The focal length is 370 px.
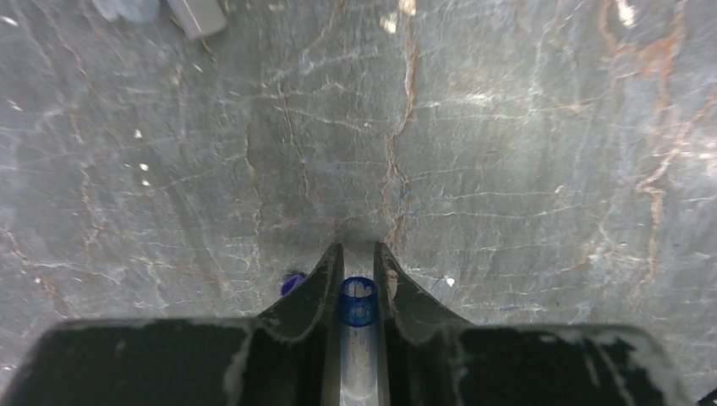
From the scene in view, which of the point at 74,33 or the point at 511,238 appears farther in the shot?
the point at 511,238

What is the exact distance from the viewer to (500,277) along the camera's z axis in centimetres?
15.7

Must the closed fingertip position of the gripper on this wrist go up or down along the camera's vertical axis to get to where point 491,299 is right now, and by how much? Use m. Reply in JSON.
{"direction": "down", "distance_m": 0.025}

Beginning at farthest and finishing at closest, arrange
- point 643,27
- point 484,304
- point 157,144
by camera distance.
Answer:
point 484,304 > point 157,144 > point 643,27

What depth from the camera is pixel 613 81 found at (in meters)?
0.11

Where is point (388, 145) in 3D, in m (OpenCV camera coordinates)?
(0.008, -0.020, 0.126)

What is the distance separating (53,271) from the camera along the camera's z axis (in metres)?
0.17

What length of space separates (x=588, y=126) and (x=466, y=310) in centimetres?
9.5

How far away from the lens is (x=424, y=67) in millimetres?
111

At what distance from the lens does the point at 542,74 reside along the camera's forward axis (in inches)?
4.31

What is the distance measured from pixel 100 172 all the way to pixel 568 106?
6.68 inches

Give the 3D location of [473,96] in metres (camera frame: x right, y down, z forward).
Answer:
(0.034, -0.034, 0.114)

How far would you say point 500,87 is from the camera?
11.2 cm

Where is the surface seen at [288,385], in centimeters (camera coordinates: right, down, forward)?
(-1.0, 2.4, 4.8)

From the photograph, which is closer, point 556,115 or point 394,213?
point 556,115

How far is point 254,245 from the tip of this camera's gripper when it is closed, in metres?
0.05

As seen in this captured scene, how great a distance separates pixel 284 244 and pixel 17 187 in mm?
110

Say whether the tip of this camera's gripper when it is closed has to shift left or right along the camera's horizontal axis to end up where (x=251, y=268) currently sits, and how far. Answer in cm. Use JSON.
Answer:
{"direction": "left", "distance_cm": 4.9}

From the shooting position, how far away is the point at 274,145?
0.13 meters

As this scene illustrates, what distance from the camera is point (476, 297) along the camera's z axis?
0.541 ft

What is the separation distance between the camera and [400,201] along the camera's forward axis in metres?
0.14

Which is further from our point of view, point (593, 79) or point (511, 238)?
point (511, 238)

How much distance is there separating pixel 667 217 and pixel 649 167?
1.00 inches

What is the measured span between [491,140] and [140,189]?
0.13 metres

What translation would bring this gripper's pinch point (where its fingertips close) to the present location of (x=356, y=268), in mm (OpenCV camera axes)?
(-1, 9, 10)

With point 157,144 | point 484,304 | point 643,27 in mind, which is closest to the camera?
point 643,27

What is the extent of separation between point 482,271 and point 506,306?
0.086ft
